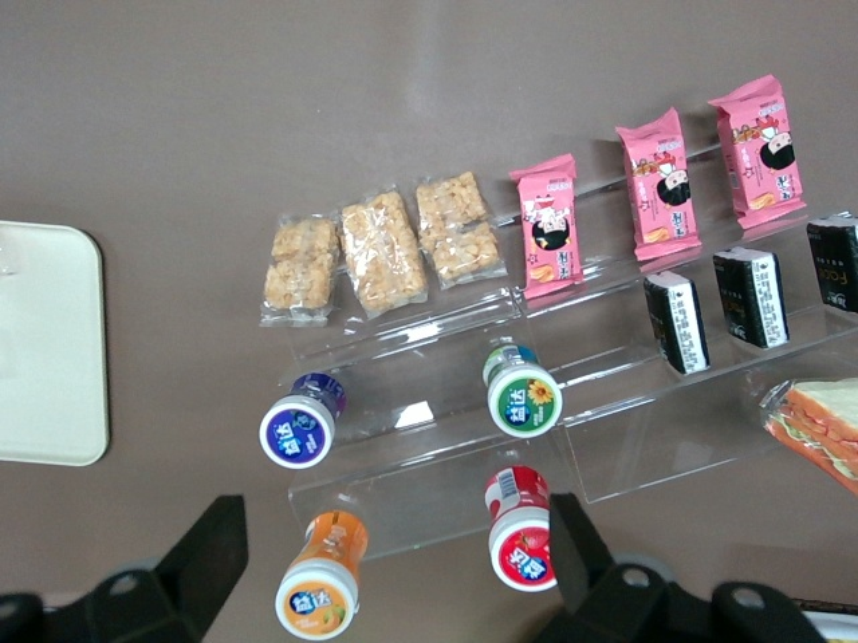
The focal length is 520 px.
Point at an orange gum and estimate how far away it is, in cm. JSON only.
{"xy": [319, 587], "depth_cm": 34.7}
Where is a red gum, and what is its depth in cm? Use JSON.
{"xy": [523, 543], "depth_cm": 34.2}
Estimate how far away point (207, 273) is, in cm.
54.1
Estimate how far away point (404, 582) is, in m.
0.607
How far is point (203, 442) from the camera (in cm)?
57.7
